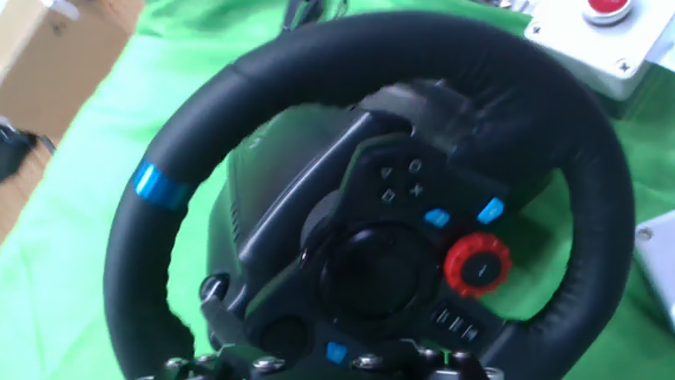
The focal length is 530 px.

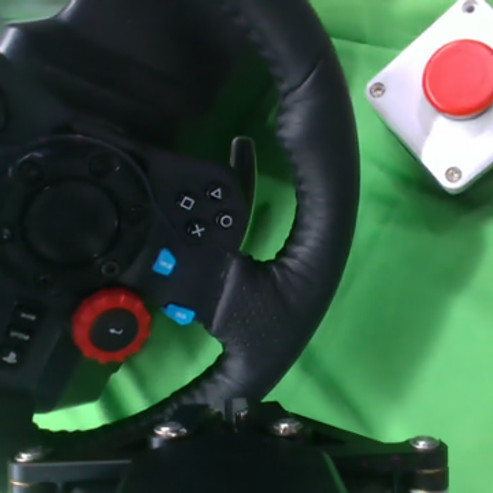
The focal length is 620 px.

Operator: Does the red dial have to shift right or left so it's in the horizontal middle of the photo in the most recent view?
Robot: right
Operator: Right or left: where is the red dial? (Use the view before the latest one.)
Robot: right
